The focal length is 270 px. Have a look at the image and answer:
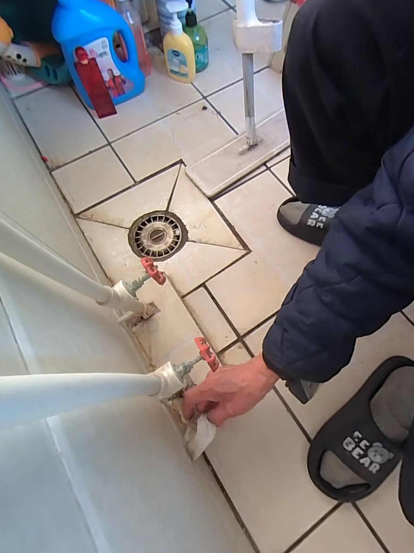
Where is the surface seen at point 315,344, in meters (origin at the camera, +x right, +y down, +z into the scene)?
(0.132, 0.082, 0.328)

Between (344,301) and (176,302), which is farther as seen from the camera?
(176,302)

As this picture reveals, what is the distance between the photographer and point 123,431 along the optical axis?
261mm

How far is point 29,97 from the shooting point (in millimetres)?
761

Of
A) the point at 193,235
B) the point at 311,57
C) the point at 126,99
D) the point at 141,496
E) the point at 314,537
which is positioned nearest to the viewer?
the point at 141,496

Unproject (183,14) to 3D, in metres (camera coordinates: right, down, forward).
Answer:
(-0.060, -0.678, 0.675)

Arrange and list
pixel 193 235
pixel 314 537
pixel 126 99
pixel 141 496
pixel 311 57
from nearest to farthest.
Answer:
pixel 141 496 < pixel 311 57 < pixel 314 537 < pixel 193 235 < pixel 126 99

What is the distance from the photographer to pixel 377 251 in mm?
275

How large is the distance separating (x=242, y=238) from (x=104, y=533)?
53.0cm

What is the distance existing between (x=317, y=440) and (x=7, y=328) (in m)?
0.487

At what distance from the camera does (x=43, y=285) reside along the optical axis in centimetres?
27.4

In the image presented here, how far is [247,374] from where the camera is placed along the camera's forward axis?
385 mm

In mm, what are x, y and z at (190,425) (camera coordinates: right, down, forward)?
(-26, 229, 432)

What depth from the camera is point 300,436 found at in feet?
1.595

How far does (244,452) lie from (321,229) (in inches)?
17.45

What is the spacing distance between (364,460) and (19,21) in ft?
4.335

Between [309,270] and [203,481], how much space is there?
346 mm

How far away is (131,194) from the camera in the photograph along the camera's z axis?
65.8 centimetres

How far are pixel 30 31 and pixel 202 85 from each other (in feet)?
1.757

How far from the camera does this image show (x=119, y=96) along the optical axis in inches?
28.38

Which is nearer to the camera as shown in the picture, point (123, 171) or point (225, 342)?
point (225, 342)

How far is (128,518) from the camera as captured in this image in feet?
0.625

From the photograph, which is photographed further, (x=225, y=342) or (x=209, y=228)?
(x=209, y=228)
